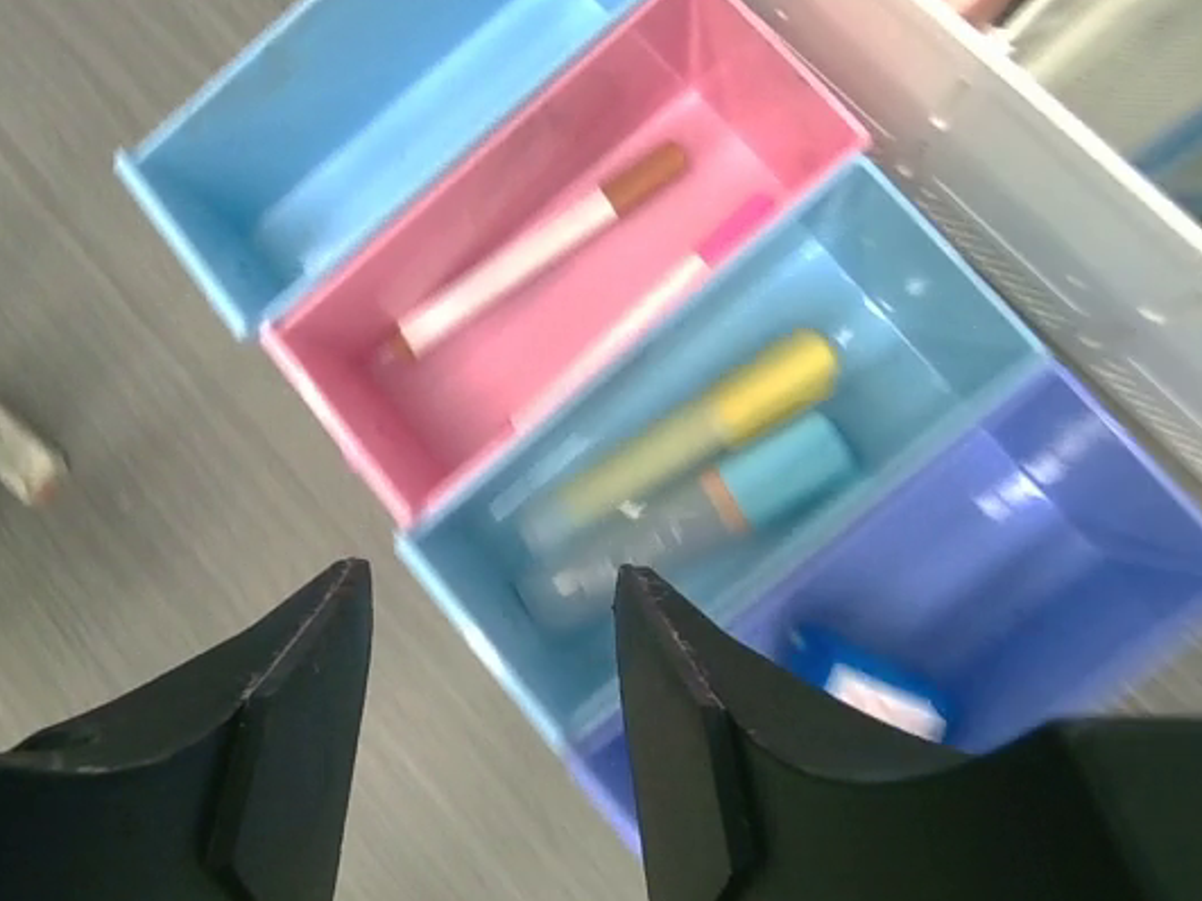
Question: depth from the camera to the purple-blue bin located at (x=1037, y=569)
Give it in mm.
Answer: 288 millimeters

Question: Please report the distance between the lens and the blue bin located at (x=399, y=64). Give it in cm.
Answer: 31.8 centimeters

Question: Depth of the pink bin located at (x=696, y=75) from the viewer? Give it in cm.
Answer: 30.7 centimeters

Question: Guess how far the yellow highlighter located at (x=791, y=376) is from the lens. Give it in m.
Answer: 0.282 meters

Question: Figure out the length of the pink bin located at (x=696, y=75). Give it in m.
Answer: 0.168 meters

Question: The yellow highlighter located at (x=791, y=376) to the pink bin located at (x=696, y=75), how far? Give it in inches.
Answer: 4.5 inches

